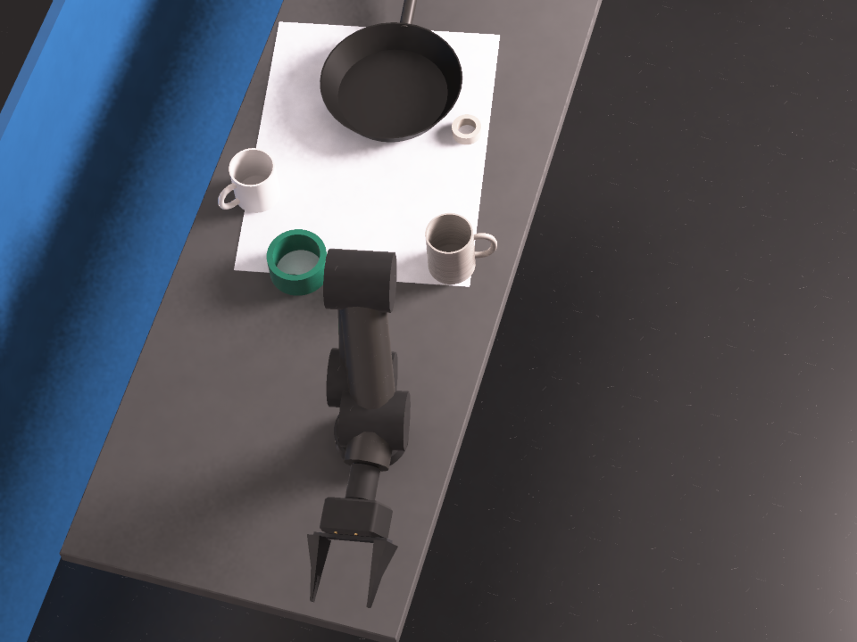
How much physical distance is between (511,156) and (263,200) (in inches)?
16.45

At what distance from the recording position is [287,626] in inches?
163.35

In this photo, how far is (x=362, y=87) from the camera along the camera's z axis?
3702mm

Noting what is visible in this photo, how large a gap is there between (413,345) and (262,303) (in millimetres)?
257

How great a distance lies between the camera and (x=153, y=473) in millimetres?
3365

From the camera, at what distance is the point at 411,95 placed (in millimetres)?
3688

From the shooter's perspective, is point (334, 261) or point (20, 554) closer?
point (334, 261)

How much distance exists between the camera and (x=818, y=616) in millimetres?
4103

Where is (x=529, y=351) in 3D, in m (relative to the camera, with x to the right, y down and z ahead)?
(0.205, 0.062, 4.417)

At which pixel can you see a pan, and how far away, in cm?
[391, 79], 370.7 cm

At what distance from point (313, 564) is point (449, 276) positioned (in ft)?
1.899

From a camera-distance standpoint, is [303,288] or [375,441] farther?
[303,288]

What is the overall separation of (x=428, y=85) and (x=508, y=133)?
0.549ft

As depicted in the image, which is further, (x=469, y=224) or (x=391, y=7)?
(x=391, y=7)

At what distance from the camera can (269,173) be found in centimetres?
360.8

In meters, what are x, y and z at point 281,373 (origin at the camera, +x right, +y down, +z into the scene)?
(-0.231, 0.082, 3.441)

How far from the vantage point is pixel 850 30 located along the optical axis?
15.659ft

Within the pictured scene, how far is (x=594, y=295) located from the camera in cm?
447.4
